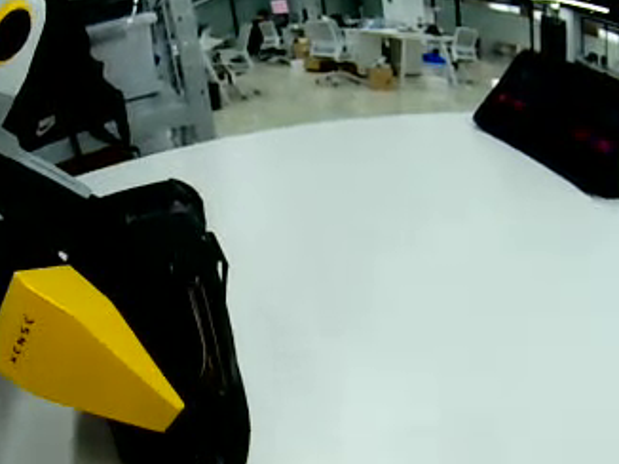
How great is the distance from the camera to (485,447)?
13.2 centimetres

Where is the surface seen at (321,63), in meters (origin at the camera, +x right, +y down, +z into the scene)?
(0.256, -2.129, 4.843)

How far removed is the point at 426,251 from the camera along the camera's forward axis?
0.254 metres

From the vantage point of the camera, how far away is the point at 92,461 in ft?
0.416

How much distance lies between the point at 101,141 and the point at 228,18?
213.51 inches

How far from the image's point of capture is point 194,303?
11.9cm

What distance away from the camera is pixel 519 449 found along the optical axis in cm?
12.9

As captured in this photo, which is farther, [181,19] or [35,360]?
[181,19]

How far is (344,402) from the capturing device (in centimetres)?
15.8

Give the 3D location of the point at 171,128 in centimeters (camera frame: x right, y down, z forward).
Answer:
(-35.2, -28.3, 100.3)

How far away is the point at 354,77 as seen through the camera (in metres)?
4.438

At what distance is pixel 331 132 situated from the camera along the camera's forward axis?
48.0cm

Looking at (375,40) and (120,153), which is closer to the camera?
(120,153)

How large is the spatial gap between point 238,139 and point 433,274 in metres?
0.323

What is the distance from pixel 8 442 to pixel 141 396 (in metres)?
0.112

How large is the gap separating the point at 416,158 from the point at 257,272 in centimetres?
23.4

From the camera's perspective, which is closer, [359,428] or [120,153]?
[359,428]

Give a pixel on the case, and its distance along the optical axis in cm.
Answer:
[179,301], 11.7 cm
